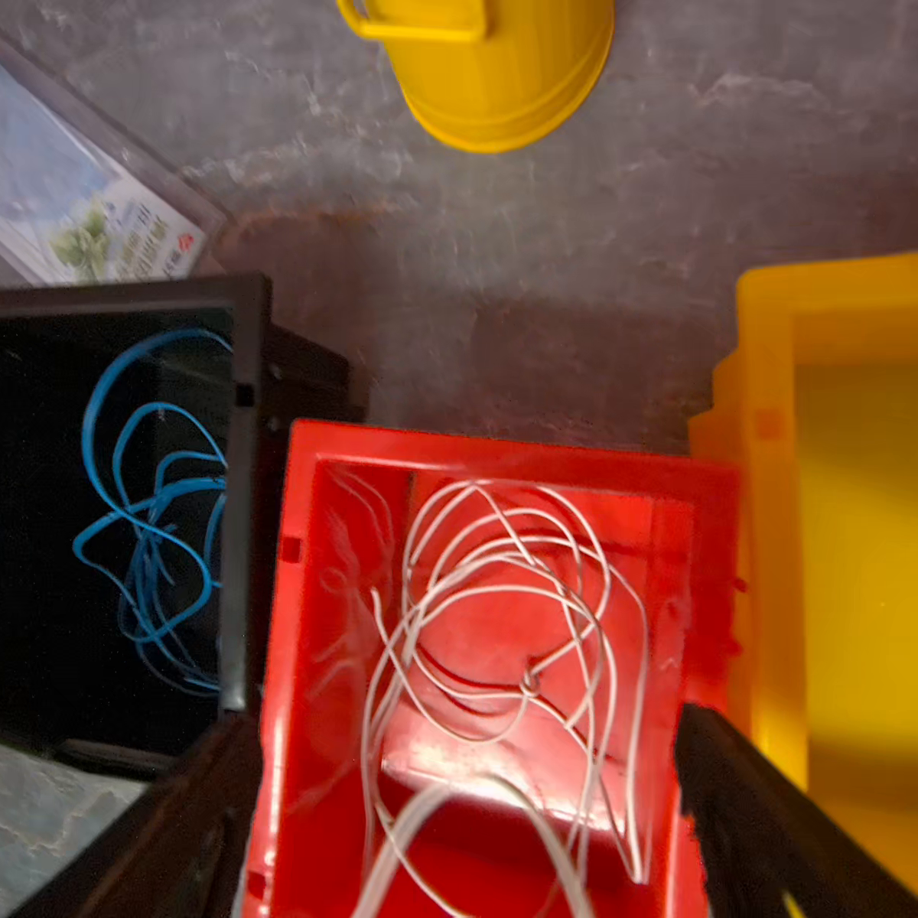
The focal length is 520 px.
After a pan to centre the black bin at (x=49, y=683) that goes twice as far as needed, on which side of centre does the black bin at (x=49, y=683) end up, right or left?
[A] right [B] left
[A] right
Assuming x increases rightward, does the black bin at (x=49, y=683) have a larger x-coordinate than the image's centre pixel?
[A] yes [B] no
[B] no
